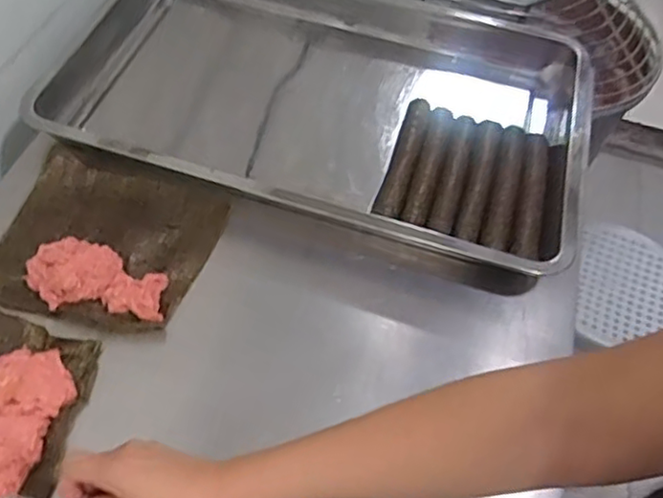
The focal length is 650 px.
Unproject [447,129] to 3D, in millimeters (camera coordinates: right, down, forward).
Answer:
(129, -136, 779)

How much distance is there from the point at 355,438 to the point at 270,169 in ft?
1.319

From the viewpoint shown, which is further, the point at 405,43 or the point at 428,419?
the point at 405,43

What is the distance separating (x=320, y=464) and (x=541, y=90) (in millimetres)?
640

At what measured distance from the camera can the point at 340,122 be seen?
0.876 meters

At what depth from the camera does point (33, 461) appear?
1.600ft

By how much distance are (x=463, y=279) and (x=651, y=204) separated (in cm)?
160.4

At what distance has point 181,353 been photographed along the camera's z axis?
59.7 centimetres

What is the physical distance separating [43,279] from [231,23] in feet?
1.593

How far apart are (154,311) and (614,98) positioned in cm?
92.3

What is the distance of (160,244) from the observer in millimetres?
648

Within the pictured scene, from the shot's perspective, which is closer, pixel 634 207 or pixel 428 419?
pixel 428 419

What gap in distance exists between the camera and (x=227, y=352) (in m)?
0.611

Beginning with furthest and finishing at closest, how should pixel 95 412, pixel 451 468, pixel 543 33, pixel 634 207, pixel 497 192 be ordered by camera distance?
pixel 634 207
pixel 543 33
pixel 497 192
pixel 95 412
pixel 451 468

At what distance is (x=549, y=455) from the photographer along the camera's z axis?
1.208 ft

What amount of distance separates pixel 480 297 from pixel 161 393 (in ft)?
1.074

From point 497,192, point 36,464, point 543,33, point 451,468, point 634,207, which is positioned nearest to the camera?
point 451,468

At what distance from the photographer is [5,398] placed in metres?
0.509

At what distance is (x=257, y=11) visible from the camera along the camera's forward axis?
89.7cm

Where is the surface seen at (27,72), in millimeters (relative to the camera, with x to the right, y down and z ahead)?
(-370, -213, 758)

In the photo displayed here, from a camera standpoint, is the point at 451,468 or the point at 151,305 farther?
the point at 151,305

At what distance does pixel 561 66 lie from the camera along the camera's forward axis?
0.858 metres

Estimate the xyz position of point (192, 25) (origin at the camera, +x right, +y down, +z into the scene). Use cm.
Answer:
(-19.7, -30.9, 90.1)
